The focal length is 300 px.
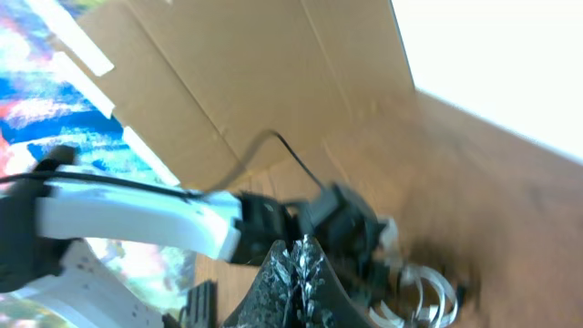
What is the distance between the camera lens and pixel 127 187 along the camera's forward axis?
0.286 meters

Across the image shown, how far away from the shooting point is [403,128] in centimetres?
81.3

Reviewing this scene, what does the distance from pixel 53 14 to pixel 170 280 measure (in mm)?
920

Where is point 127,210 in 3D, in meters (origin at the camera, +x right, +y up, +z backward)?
(-0.148, -0.044, -0.268)

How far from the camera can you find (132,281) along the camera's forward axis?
3.591ft

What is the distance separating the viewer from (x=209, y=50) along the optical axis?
78.7cm

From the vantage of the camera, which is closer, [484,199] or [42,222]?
[42,222]

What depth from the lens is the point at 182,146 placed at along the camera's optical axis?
91.5 centimetres

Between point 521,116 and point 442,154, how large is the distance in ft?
0.533

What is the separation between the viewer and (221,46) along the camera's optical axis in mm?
788

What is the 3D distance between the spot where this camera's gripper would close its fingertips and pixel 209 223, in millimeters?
219

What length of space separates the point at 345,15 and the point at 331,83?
0.189 metres

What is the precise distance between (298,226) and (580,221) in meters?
0.436

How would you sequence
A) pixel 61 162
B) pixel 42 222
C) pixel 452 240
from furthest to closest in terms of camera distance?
pixel 452 240
pixel 61 162
pixel 42 222

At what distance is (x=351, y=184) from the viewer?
736mm

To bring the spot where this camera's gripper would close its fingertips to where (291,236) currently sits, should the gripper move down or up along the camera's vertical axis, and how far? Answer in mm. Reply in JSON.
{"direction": "down", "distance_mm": 55}

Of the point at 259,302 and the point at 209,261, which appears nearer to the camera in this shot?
the point at 259,302

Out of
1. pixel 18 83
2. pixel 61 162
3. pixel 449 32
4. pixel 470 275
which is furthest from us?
pixel 18 83

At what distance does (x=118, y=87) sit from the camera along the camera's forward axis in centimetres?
79.3

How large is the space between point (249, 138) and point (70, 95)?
494 millimetres

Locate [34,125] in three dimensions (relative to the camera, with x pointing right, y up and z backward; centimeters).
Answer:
(-69.1, 10.1, -79.4)

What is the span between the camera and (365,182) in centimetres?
71.8

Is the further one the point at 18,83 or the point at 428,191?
the point at 18,83

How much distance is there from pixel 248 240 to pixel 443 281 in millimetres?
337

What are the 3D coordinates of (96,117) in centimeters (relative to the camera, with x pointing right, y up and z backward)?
(-53.8, 12.7, -81.8)

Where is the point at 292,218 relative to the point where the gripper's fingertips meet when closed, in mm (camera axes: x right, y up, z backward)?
(5, -36, -282)

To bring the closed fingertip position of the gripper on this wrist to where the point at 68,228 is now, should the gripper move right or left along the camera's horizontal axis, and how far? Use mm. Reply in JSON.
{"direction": "left", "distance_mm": 193}
